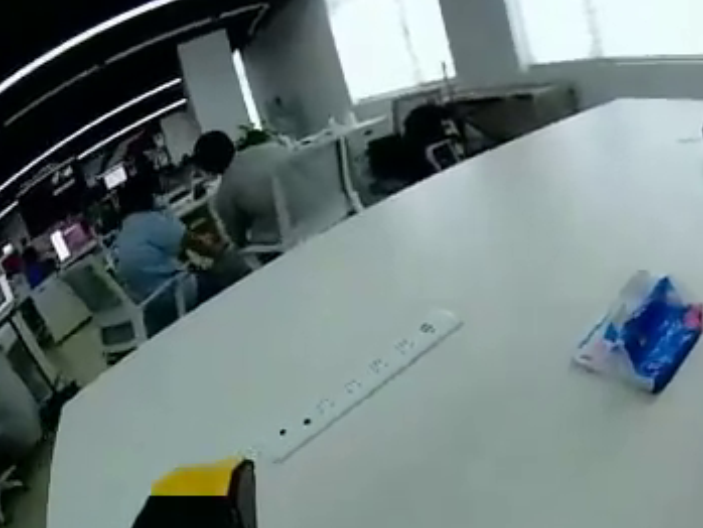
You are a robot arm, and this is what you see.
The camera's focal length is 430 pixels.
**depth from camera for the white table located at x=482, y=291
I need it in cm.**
57.3 centimetres

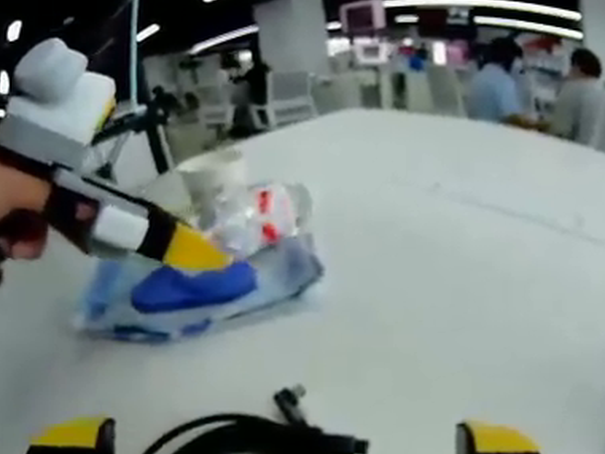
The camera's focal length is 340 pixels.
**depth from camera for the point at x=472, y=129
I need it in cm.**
72.7 centimetres

